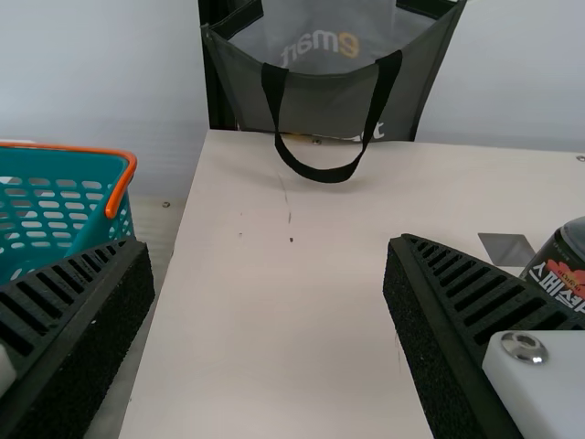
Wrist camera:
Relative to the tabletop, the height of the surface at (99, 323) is 226 millimeters.
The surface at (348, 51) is 93 millimeters above the tabletop.
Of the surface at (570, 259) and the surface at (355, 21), the surface at (570, 259) is lower.
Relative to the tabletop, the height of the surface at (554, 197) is 0 millimeters.
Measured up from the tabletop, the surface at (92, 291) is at 226 millimeters.
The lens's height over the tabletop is 305 millimeters.
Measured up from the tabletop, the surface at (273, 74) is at 160 millimeters.
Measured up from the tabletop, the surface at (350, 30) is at 129 millimeters.
